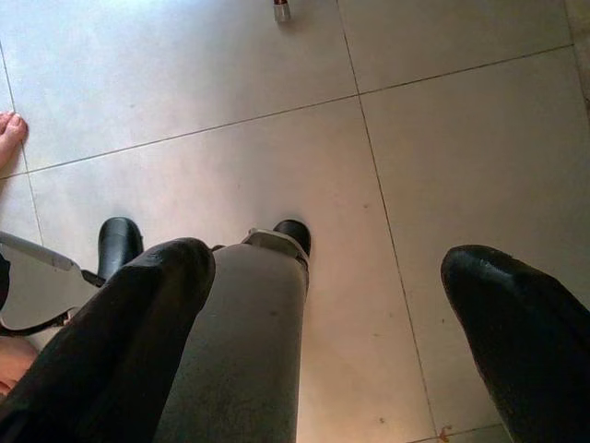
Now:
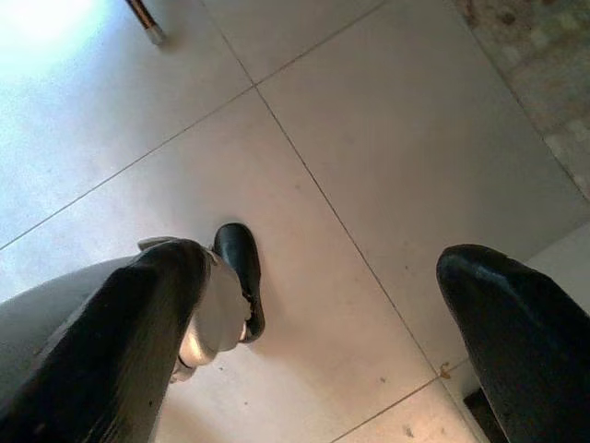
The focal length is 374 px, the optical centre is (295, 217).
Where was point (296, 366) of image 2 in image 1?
[302, 378]
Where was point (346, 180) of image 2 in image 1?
[415, 216]
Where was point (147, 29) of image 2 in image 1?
[276, 4]
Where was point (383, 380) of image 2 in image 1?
[382, 421]
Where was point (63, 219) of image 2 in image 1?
[128, 157]
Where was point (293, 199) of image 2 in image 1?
[357, 217]
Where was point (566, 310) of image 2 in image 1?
on the gripper
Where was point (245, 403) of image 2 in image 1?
hidden
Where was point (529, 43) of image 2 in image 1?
out of view
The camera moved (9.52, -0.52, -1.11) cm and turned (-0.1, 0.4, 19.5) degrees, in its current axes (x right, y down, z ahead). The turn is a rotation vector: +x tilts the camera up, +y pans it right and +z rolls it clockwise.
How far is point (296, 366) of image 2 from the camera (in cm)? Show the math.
Same point in image 1: (302, 378)
Lens distortion: small
With the camera's turn undone = (302, 378) rotated by (0.1, -0.4, -19.5) degrees = (353, 366)
Parallax in x = 353 - 296 = 57 px
Pixels from centre = 353 - 295 = 58 px
Depth = (focal length * move right - pixels from centre * move ahead) / parallax = (374 * 9.52 - 58 * (-1.11)) / 57 = (3560.48 - (-64.38)) / 57 = 3624.86 / 57 = 63.6 cm
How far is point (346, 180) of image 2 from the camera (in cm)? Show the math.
Same point in image 1: (415, 216)
Lens distortion: small
With the camera's turn undone = (415, 216) rotated by (0.1, -0.4, -19.5) degrees = (405, 176)
Parallax in x = 405 - 346 = 59 px
Pixels from centre = 405 - 295 = 110 px
Depth = (focal length * move right - pixels from centre * move ahead) / parallax = (374 * 9.52 - 110 * (-1.11)) / 59 = (3560.48 - (-122.1)) / 59 = 3682.58 / 59 = 62.4 cm
